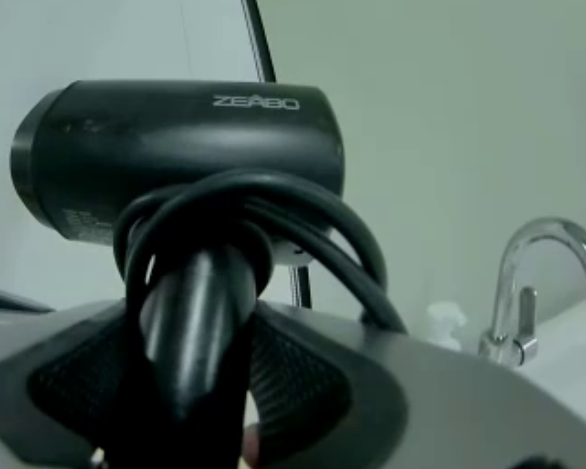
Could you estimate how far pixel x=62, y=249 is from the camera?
0.375 m
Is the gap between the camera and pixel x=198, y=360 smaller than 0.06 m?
nope
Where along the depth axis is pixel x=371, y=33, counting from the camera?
0.472 m
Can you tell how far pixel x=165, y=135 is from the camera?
0.092 m
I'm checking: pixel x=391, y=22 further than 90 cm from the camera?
nope
